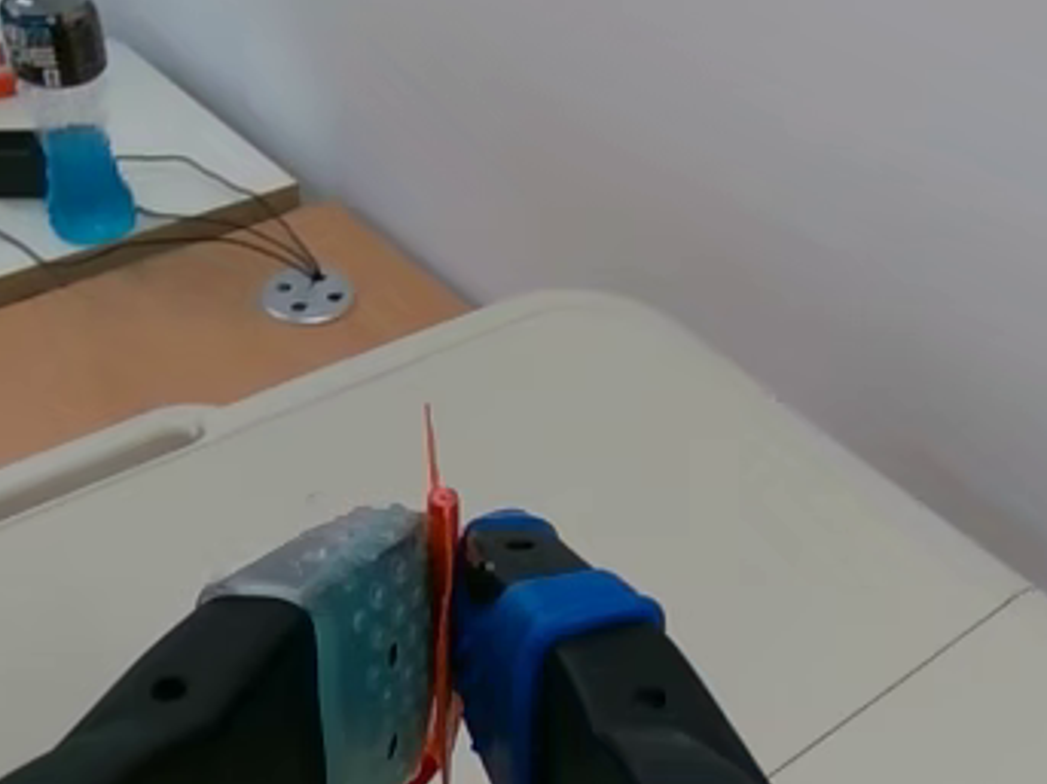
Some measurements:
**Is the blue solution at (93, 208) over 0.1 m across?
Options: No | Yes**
No

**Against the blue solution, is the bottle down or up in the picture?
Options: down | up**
up

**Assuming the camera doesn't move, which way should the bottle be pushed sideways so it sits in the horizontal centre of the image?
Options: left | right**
right

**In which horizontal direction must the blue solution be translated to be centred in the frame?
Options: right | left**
right

